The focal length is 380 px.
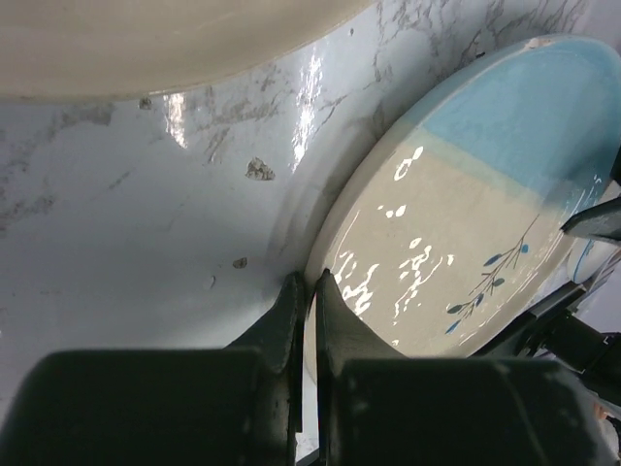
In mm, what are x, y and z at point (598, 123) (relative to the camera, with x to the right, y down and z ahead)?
(155, -61, 206)

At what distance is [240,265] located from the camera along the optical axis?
0.427 feet

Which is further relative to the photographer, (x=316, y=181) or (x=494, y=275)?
(x=494, y=275)

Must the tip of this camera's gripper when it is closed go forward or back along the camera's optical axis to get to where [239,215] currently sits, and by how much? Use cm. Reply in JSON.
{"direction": "back", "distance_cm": 3.1}

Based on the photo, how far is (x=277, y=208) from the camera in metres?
0.127

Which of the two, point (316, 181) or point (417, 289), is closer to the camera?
point (316, 181)

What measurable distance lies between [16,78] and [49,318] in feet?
0.196

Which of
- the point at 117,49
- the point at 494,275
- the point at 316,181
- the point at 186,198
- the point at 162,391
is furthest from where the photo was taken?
the point at 494,275

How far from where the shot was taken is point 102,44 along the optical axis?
0.075 meters

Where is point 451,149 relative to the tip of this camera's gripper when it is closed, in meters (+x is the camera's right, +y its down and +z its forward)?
(0.058, -0.054, 0.008)

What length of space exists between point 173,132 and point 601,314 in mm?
960

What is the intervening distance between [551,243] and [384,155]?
20.5 centimetres

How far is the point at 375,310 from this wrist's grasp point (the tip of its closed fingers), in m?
0.049

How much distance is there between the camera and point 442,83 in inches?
5.58

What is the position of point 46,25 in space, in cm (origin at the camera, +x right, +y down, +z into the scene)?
(-4.9, -3.8, 6.9)

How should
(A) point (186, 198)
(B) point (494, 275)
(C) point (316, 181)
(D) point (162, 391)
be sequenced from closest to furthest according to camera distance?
(D) point (162, 391) → (A) point (186, 198) → (C) point (316, 181) → (B) point (494, 275)

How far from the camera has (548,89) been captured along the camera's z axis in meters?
0.169

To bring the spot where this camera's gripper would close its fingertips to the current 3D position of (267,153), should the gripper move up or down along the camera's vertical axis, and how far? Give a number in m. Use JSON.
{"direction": "up", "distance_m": 0.043}

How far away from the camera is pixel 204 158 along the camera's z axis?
102 millimetres

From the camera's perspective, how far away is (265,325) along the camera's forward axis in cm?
9.1

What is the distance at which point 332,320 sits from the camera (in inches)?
3.73

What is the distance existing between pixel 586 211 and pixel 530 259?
0.080m

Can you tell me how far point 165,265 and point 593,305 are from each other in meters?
0.923

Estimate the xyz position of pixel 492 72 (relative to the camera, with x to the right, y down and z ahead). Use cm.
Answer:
(6.7, -6.2, 14.3)

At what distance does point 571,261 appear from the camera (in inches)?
17.20
